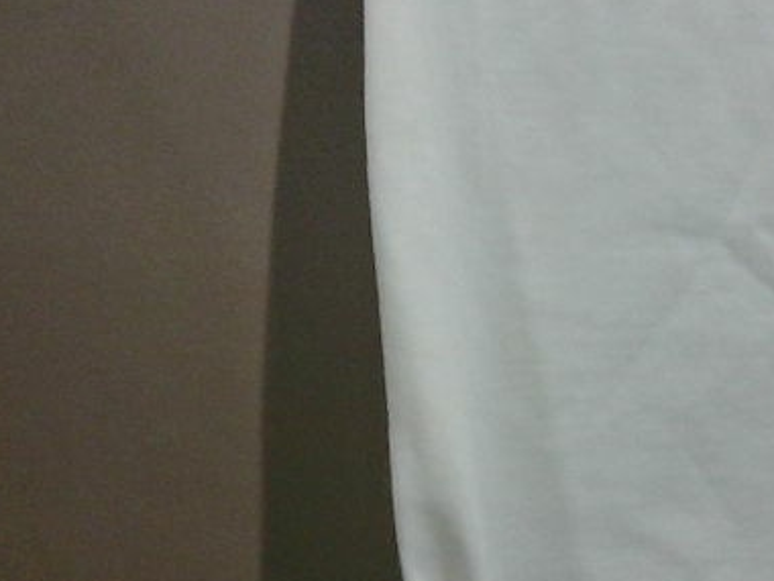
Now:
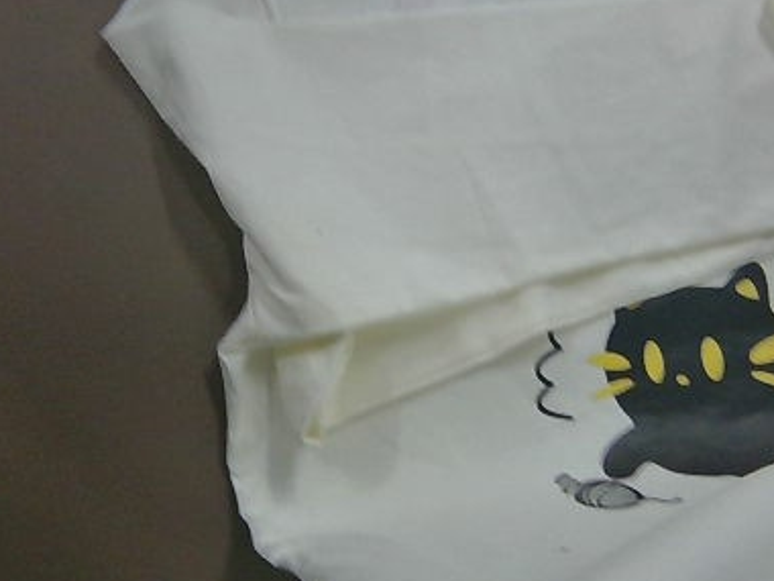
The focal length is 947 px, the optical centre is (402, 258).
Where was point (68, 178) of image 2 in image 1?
out of view
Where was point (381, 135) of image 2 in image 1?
out of view
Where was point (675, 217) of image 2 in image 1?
out of view
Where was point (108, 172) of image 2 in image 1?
out of view
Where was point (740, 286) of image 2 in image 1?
out of view
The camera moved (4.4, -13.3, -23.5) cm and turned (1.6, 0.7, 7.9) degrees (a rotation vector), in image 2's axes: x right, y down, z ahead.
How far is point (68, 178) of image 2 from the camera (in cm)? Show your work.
Match in image 1: out of view, so can't triangulate
Depth: about 44.6 cm
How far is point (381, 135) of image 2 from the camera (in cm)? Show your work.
Match in image 1: out of view, so can't triangulate
Depth: about 46.9 cm
